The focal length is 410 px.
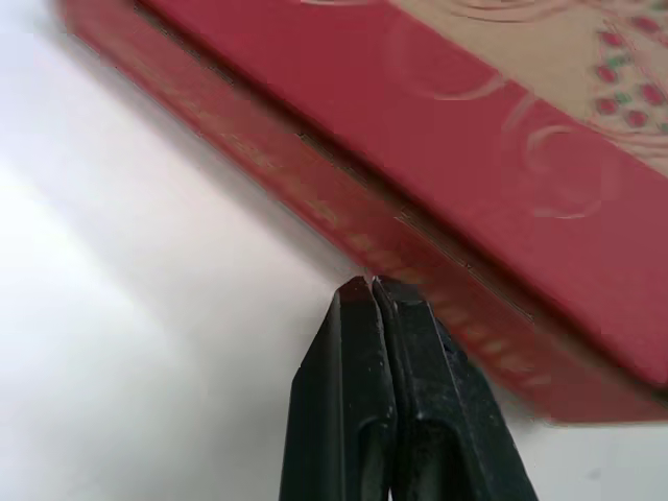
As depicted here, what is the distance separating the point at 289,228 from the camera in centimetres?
12.3

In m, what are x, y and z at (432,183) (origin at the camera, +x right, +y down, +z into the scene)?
(0.018, -0.013, 0.078)

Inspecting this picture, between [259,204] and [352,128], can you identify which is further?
[259,204]

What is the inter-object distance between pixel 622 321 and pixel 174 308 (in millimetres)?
100

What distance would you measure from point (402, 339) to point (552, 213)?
39mm

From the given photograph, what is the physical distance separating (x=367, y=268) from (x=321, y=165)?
31mm

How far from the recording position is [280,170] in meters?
0.11

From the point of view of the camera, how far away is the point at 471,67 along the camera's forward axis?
0.09 meters

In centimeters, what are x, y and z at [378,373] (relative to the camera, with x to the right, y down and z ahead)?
(0.6, 1.8, 6.0)

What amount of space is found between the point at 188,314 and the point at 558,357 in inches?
3.43

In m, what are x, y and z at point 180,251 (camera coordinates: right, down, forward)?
(-0.044, 0.000, 0.116)

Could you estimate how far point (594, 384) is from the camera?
79 millimetres

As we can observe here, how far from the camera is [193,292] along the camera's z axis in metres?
0.11

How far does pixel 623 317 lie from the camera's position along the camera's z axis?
0.07 meters

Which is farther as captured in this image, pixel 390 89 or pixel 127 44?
pixel 127 44

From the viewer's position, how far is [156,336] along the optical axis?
0.10 m

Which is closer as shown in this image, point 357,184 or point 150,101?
point 357,184

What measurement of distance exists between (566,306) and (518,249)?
1.3 cm

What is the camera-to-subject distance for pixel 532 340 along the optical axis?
3.21 inches

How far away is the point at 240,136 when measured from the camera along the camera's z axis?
10.8 centimetres
